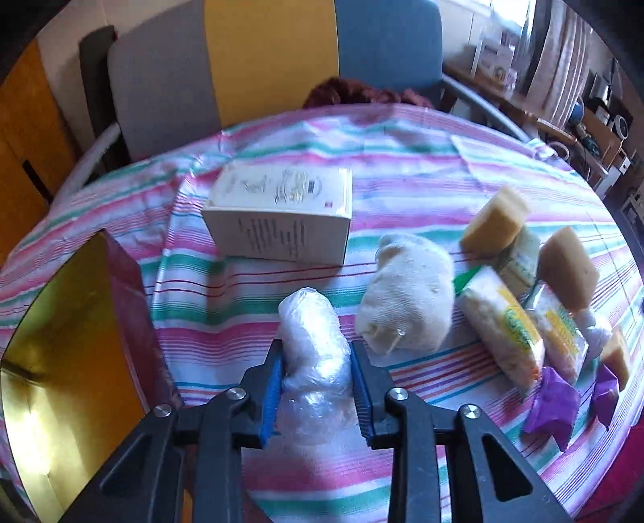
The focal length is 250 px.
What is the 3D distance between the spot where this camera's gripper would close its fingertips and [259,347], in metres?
0.043

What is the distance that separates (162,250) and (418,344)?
8.55 inches

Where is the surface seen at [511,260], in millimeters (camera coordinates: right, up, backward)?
(161, 16, -158)

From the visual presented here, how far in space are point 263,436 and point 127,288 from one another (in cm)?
14.0

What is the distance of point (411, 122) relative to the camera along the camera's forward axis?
0.938 feet

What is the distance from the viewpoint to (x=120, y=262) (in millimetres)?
141

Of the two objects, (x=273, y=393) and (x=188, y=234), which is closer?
(x=273, y=393)

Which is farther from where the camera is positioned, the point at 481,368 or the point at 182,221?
the point at 182,221

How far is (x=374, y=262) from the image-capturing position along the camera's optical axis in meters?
0.188

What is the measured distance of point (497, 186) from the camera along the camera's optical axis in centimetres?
24.4

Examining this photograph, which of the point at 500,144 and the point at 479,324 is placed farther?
the point at 500,144

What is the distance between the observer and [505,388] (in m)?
0.134

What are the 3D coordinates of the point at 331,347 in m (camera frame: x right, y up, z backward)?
(0.007, -0.030, -0.109)

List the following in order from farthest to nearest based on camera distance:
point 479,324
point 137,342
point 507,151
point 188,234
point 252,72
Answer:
point 252,72 → point 507,151 → point 188,234 → point 479,324 → point 137,342

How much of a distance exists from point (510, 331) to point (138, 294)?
26.6 cm

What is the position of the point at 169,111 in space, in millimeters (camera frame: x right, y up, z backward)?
(-474, 548, -553)

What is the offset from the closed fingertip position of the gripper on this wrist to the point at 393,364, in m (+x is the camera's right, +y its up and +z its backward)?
(0.050, -0.020, -0.019)

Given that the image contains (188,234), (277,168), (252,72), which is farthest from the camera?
(252,72)

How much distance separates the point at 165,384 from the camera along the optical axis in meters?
0.115

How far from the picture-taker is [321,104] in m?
0.408

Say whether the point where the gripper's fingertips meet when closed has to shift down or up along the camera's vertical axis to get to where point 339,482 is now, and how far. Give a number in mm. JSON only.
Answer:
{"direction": "down", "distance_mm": 85}

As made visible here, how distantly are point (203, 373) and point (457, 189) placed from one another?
0.303 meters

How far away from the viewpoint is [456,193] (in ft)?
0.760

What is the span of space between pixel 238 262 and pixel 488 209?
0.695 feet

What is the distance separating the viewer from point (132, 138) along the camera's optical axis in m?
0.581

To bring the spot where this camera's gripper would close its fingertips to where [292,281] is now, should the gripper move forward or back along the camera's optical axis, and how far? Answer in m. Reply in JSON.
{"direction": "forward", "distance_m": 0.048}

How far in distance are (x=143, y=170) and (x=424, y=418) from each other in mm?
400
